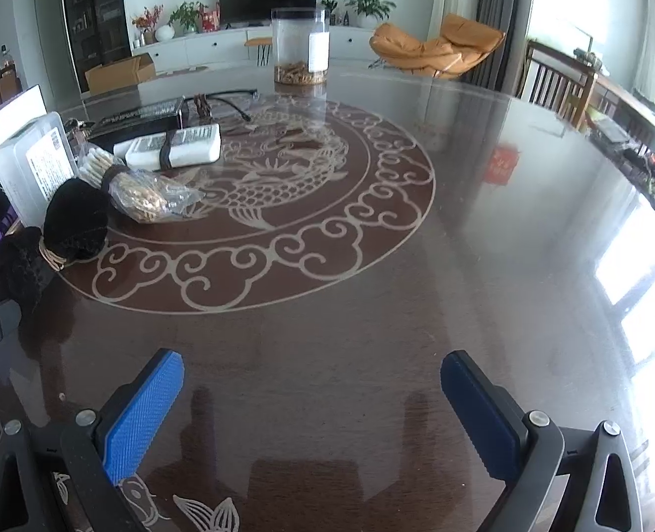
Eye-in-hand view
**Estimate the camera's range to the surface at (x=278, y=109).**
31.8 cm

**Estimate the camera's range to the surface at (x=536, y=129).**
38.2 cm

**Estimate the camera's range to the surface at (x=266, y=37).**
208.5 cm

